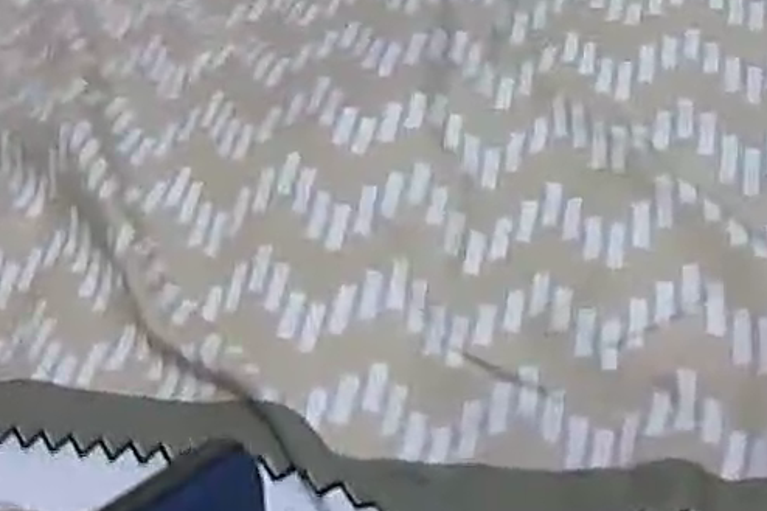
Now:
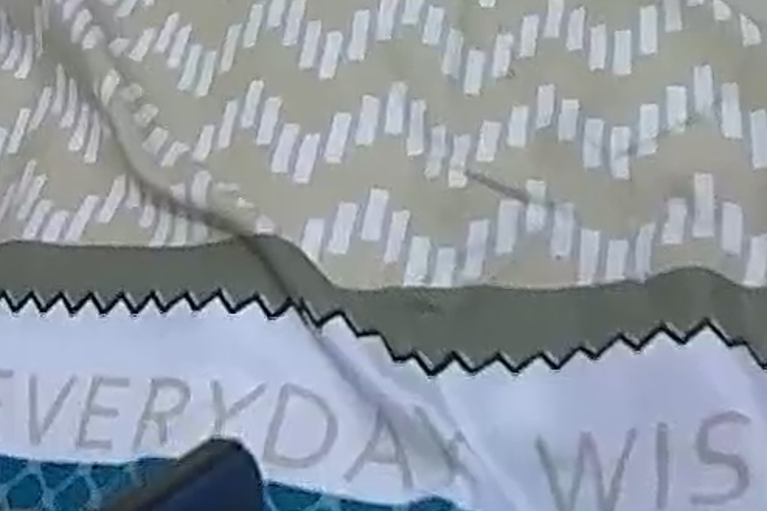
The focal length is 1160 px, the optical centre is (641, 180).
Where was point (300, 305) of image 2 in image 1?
[302, 471]
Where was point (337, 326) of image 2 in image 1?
[336, 497]
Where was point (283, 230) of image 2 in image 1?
[287, 397]
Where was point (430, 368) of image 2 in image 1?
out of view
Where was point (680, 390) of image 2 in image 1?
out of view
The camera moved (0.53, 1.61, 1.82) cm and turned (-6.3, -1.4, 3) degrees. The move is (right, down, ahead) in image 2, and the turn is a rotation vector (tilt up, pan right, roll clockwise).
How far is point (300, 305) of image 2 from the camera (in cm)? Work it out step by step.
Match in image 1: (302, 471)
Lens distortion: too large to triangulate
Depth ≈ 25.6 cm
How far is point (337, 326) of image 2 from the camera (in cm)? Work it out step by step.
Match in image 1: (336, 497)
Lens distortion: too large to triangulate
Depth ≈ 25.1 cm
